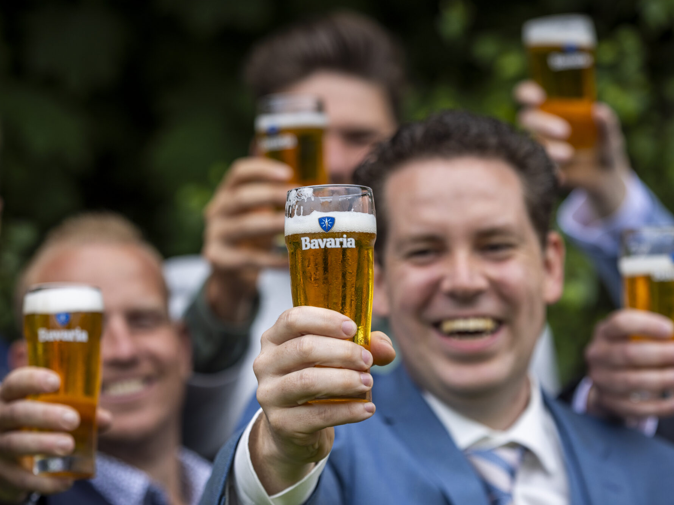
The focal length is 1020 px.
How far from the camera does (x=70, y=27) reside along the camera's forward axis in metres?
5.84

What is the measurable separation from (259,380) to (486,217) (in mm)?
1028

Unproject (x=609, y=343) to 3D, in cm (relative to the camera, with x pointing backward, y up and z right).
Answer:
(-305, -27, 82)

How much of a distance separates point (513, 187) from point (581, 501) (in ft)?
2.84

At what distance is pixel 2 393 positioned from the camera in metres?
2.46

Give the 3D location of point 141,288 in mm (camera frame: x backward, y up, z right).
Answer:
(-3601, -128, -691)

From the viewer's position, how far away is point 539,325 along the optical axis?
2777mm

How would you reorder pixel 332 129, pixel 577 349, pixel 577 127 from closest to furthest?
pixel 577 127
pixel 332 129
pixel 577 349

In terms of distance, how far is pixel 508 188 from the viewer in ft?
9.15

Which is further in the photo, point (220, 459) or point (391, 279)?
point (391, 279)

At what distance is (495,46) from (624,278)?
299 centimetres

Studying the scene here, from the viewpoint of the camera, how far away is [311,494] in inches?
81.5

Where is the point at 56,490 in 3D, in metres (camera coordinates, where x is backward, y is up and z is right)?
(-2.45, -0.58, -0.68)

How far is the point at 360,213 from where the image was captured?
6.12ft

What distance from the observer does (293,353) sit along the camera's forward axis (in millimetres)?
1753

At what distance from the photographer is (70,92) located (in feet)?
19.4

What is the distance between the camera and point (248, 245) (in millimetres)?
3401

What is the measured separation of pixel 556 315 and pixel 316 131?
9.01 feet

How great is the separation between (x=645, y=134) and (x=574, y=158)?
98.6 inches

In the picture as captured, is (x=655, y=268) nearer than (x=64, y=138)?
Yes

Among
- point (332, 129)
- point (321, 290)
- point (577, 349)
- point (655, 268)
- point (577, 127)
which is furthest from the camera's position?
point (577, 349)

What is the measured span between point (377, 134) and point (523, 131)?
3.07 feet

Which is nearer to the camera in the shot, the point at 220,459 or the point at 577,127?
the point at 220,459
